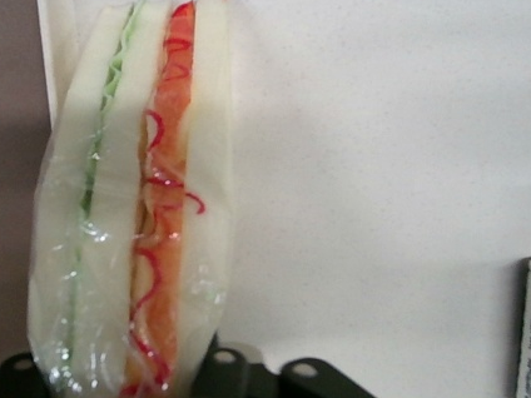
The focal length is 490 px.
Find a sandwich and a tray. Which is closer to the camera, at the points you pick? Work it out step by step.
Sandwich: at (135, 209), depth ≈ 12.3 cm
Tray: at (402, 108), depth ≈ 18.9 cm
Compare the depths: 12.3 < 18.9
Answer: sandwich
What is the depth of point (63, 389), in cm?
10.5
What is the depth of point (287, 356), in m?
0.21
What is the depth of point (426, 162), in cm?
19.3
